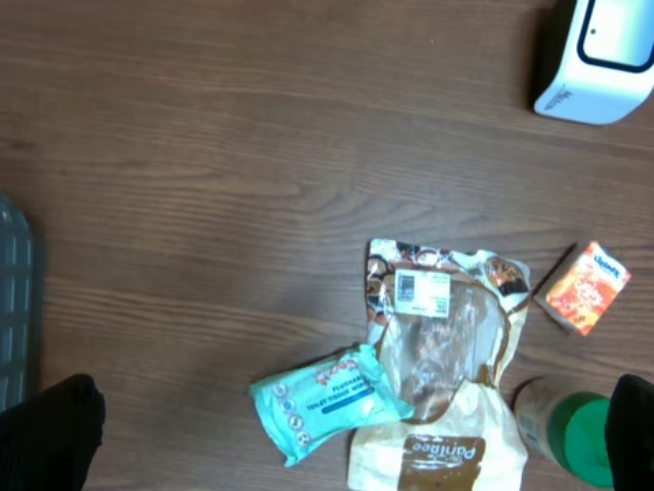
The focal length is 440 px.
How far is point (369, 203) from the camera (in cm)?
42.7
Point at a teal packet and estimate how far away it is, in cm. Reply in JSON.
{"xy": [329, 397], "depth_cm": 37.3}
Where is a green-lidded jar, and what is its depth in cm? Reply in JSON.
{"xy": [562, 411], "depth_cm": 34.7}
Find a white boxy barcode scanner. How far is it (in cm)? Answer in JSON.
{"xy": [606, 34], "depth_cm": 38.2}
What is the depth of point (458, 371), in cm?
39.4
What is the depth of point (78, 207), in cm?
40.8
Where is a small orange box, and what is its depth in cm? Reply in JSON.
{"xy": [577, 295], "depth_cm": 40.2}
